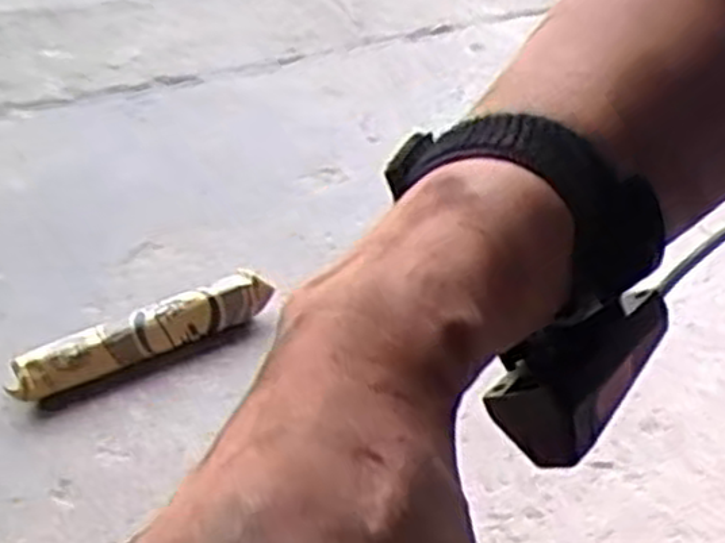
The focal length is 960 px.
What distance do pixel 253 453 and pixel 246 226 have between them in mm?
499

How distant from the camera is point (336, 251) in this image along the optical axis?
0.697 meters

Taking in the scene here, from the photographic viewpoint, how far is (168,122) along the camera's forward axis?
33.67 inches

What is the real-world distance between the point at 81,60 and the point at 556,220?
2.532 ft

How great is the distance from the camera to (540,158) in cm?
25.8

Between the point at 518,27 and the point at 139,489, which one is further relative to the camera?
the point at 518,27

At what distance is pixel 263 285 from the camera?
61.5cm

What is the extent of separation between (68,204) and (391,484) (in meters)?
0.601

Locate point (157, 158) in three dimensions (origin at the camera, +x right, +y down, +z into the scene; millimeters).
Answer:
(-173, -95, 811)

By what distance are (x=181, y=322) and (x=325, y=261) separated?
5.39 inches

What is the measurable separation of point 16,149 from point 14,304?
0.214m

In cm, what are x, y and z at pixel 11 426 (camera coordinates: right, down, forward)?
(-20.5, 9.1, 56.3)

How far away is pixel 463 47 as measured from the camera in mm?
941

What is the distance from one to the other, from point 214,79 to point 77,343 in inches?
15.78

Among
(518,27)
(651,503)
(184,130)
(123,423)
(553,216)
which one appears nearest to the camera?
(553,216)

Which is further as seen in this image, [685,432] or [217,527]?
[685,432]

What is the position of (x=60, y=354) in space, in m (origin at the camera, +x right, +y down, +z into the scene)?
(-0.178, 0.049, 0.567)

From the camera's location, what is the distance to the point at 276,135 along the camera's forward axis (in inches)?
31.90

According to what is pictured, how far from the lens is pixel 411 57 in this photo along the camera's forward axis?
92.4 cm

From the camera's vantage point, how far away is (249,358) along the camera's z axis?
0.596 metres

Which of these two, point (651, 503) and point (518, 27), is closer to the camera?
point (651, 503)

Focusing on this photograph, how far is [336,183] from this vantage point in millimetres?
742

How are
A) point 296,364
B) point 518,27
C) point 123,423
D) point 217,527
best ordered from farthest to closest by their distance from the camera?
1. point 518,27
2. point 123,423
3. point 296,364
4. point 217,527
